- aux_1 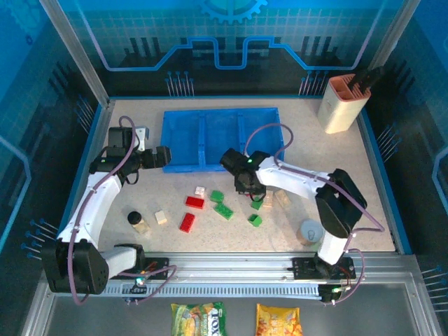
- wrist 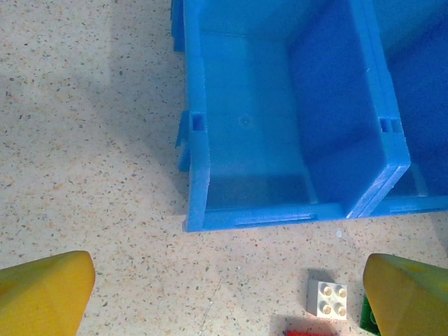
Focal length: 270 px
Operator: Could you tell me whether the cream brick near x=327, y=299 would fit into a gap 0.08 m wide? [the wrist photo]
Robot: Yes.
